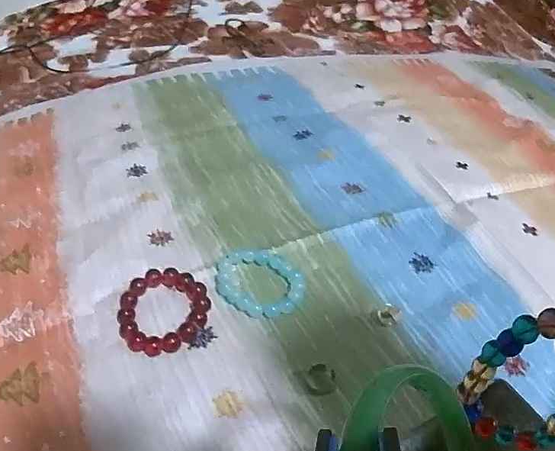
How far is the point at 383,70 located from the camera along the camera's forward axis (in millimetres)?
747

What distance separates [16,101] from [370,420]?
0.733 m

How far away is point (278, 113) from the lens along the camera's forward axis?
58.8 centimetres

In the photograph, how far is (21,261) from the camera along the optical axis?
14.68 inches

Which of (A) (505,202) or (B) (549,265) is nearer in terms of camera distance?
(B) (549,265)

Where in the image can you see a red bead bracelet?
[163,322]

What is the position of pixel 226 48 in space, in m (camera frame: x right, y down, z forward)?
(-0.097, -0.315, 0.789)

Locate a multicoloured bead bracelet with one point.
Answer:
(501, 355)

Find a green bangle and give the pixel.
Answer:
(409, 375)

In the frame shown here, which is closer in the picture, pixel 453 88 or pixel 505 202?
pixel 505 202

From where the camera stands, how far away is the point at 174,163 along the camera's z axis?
0.491m

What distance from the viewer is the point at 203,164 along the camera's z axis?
0.491 meters

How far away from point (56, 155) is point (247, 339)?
35.5 cm

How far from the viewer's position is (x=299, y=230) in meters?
0.408

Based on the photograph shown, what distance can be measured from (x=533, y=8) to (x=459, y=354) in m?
1.180

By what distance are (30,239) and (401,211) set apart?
349mm

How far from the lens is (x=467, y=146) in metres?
0.551

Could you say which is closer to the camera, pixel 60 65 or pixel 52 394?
pixel 52 394

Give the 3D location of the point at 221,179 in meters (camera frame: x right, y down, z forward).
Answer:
(-0.056, -0.047, 0.468)

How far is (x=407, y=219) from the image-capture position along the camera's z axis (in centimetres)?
42.5
